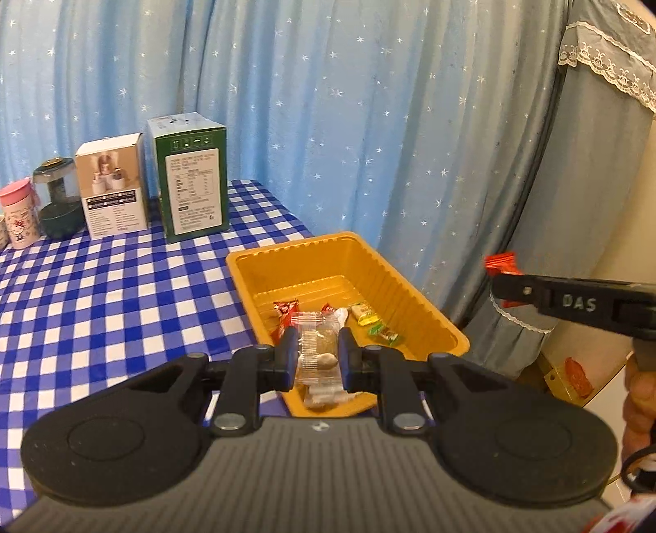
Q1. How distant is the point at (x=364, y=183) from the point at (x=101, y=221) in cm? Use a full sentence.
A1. The distance of the point at (x=101, y=221) from the point at (x=364, y=183) is about 77.0cm.

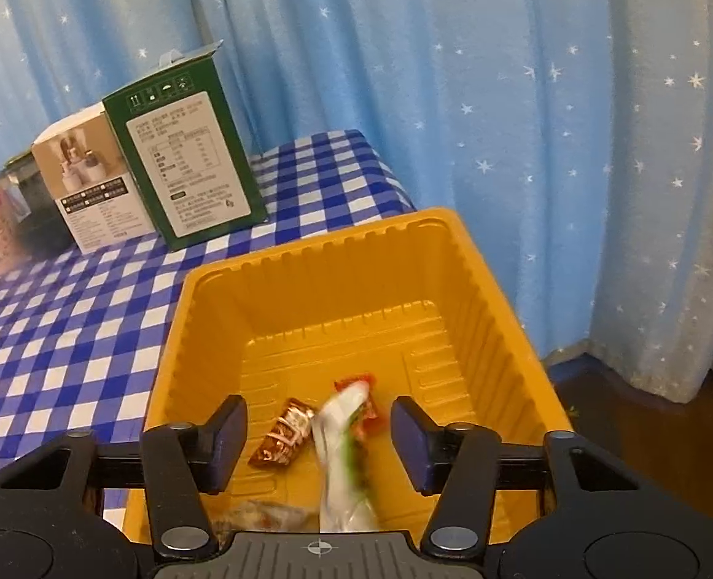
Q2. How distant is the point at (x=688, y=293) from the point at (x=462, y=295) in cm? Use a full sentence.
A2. The distance of the point at (x=462, y=295) from the point at (x=688, y=293) is about 81.0cm.

